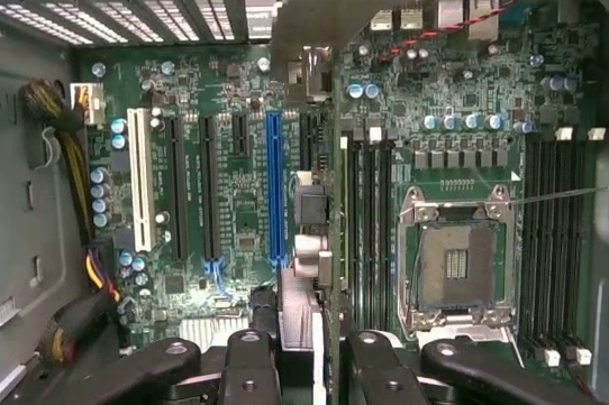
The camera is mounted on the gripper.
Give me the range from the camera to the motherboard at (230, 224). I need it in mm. 281mm, roughly.
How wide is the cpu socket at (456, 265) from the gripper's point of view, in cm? My estimate is 7.7cm.
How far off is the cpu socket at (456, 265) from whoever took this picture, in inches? The depth is 11.3in.
